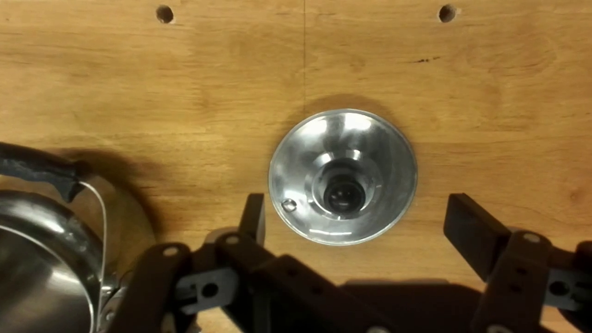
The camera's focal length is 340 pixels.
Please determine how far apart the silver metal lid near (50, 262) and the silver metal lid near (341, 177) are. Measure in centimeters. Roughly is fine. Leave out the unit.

23

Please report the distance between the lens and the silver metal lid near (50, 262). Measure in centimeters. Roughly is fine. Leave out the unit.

26

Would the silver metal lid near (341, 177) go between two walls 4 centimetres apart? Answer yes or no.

No.

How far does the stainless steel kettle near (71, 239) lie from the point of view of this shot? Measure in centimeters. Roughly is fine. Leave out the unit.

18

